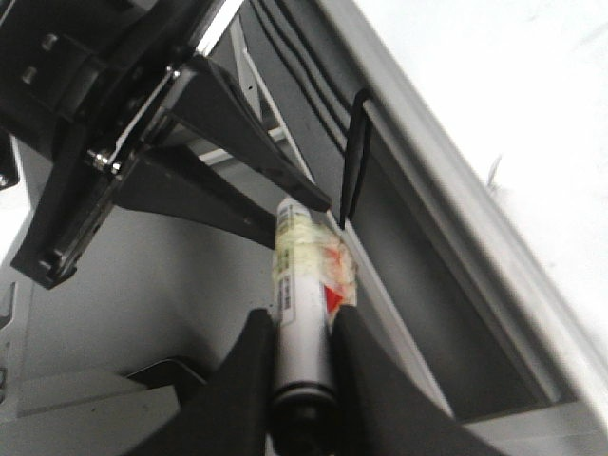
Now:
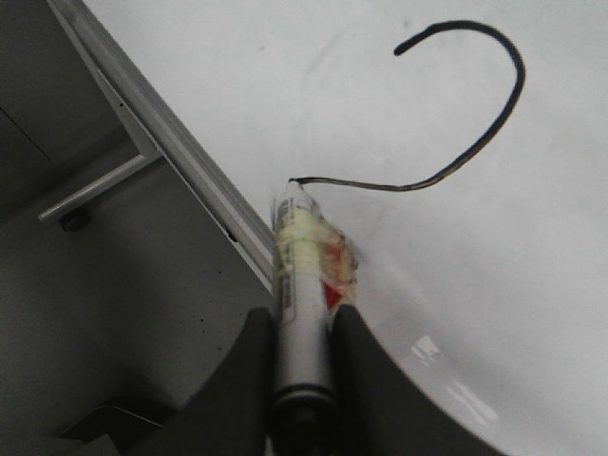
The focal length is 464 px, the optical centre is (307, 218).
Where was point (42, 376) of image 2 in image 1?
[118, 319]
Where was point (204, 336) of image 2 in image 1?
hidden
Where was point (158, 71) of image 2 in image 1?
[395, 36]
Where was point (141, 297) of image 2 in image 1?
[219, 270]
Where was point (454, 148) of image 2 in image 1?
out of view
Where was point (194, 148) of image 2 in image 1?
[414, 106]
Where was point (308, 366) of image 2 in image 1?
moved
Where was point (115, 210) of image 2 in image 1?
hidden
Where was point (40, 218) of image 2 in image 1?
hidden
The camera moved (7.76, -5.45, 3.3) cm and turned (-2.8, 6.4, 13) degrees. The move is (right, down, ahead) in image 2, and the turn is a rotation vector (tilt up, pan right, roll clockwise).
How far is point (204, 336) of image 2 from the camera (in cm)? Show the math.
Match in image 1: hidden, so can't triangulate
Estimated depth ≈ 109.7 cm
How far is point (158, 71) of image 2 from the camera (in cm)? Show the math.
Match in image 1: (395, 36)
Lens distortion: small
With the camera's turn undone = (395, 36) rotated by (2.8, -6.4, -13) degrees = (298, 2)
Shift in x = 298 - 158 = 140 px
Pixels from centre = 298 - 307 = -9 px
Depth = (focal length × move right - pixels from centre × move ahead) / shift = (464 × 7.76 - (-9) × 3.3) / 140 = (3600.64 - (-29.7)) / 140 = 3630.34 / 140 = 25.9 cm
